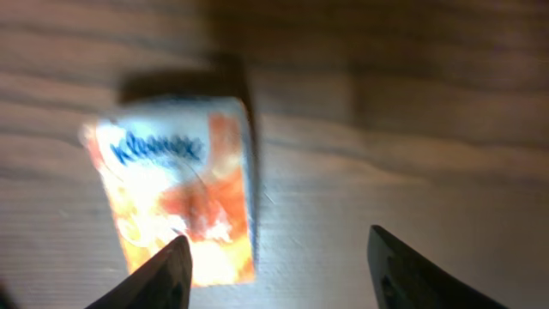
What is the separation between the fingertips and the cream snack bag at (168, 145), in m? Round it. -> 0.05
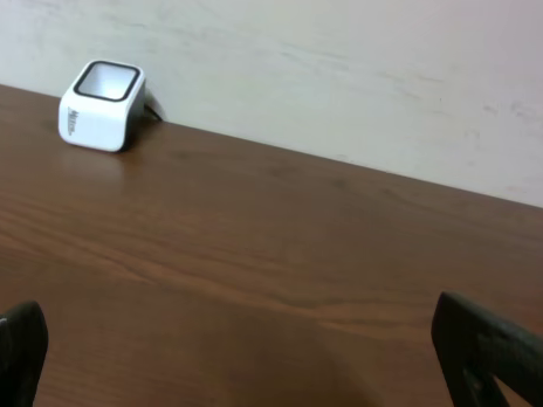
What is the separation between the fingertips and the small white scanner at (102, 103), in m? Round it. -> 0.45
